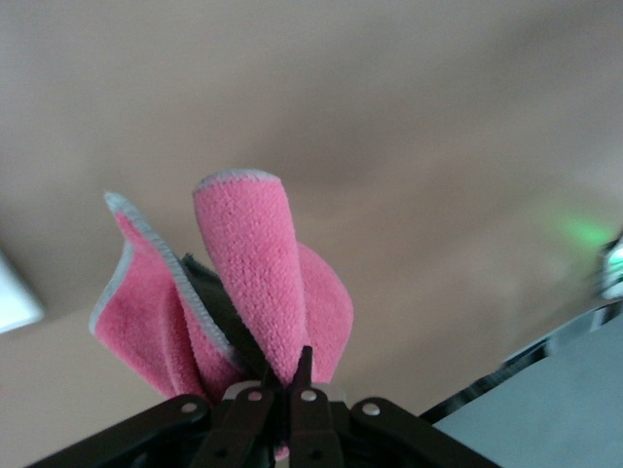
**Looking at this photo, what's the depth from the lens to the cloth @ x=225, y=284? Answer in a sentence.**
From the lens, the cloth @ x=225, y=284 is about 141 mm away.

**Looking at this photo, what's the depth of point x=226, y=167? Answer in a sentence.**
From the lens, point x=226, y=167 is about 403 mm away.

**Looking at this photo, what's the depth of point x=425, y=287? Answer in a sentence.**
From the lens, point x=425, y=287 is about 614 mm away.

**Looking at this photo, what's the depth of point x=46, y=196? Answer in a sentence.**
From the lens, point x=46, y=196 is about 352 mm away.

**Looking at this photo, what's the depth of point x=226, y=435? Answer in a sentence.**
From the lens, point x=226, y=435 is about 91 mm away.

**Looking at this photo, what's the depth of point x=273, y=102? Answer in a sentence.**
From the lens, point x=273, y=102 is about 389 mm away.

